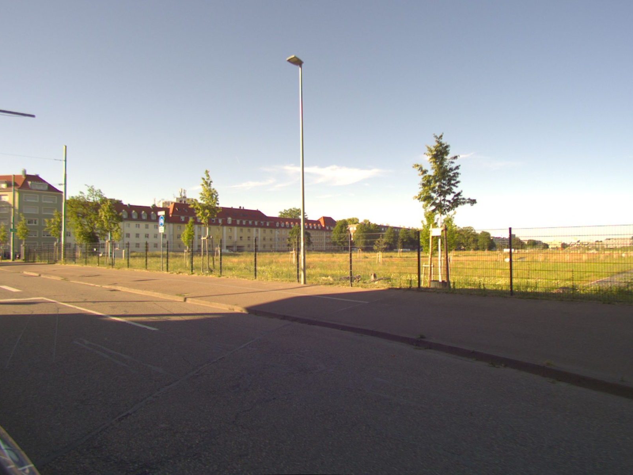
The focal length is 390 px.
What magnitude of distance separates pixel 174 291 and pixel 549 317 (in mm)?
11440

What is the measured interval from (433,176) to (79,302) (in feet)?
39.1

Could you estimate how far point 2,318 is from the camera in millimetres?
8229

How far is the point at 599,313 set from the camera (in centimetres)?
804

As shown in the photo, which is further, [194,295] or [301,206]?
[301,206]

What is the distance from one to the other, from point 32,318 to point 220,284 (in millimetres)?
7956

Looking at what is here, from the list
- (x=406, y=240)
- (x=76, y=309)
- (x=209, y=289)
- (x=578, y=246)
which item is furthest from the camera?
(x=209, y=289)

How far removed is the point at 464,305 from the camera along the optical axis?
962cm

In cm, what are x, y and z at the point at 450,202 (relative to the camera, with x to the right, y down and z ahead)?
(433, -111, 1291)

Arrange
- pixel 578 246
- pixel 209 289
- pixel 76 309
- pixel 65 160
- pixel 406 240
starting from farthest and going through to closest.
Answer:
pixel 65 160 > pixel 209 289 > pixel 406 240 > pixel 76 309 > pixel 578 246

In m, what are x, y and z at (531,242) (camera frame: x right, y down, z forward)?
(5.27, 0.10, 9.80)

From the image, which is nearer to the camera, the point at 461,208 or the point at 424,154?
the point at 461,208

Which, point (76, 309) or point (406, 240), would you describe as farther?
point (406, 240)

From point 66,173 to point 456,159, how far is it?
34.2 m

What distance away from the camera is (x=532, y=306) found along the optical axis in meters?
9.14

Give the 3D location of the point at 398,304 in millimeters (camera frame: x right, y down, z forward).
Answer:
(2083, 1645, 10104)

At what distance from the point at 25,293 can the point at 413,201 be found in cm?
1398

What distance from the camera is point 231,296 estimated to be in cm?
1241

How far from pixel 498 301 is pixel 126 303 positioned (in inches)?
408

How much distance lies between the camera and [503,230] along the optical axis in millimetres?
10121

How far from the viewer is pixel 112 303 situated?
11407 millimetres

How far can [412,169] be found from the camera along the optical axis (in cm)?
1315

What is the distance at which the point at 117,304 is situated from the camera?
37.3ft
